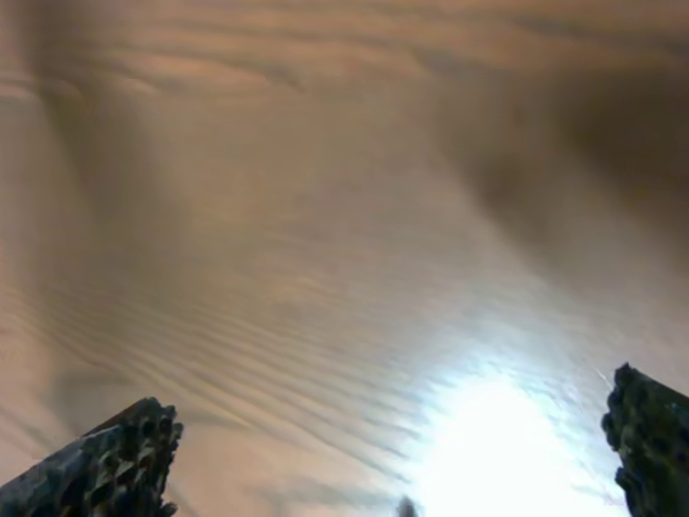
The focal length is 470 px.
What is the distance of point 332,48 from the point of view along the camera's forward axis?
0.718 ft

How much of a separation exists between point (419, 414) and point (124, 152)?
240 mm

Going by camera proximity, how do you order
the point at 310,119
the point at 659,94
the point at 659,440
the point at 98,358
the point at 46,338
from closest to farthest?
the point at 659,440, the point at 659,94, the point at 310,119, the point at 98,358, the point at 46,338

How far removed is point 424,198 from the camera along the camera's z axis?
0.20 m

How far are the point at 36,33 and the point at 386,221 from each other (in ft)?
1.05

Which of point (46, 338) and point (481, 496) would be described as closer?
point (481, 496)

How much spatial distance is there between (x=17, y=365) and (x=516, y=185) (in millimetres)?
394

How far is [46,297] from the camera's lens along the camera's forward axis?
1.155 feet

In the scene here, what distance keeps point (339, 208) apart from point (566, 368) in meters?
0.12

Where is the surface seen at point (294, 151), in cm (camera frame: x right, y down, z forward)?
(-2.4, -5.3, 23.1)

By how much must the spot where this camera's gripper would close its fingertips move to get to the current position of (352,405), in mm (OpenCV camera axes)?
(-1, 34, 124)

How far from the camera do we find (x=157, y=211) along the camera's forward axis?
28.7cm

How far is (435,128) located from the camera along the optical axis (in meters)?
0.19

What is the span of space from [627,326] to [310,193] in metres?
0.15

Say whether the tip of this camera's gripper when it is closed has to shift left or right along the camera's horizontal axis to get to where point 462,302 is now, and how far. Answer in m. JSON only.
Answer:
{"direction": "right", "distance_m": 0.044}

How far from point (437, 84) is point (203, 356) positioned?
0.19 meters

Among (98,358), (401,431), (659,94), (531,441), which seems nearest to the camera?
(659,94)

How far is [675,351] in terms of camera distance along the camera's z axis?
151 millimetres

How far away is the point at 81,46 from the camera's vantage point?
323 mm

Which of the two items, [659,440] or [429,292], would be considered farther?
[429,292]

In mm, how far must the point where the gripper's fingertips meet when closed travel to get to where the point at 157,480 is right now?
46

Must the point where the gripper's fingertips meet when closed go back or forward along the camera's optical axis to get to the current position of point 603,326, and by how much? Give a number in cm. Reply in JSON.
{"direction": "forward", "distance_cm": 6.8}

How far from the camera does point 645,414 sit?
7.9 cm

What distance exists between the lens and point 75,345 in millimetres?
335

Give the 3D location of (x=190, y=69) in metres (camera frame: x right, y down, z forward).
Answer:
(-0.087, -0.107, 0.269)

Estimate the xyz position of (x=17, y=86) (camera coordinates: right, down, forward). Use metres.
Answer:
(-0.247, -0.131, 0.366)

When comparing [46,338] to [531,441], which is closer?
[531,441]
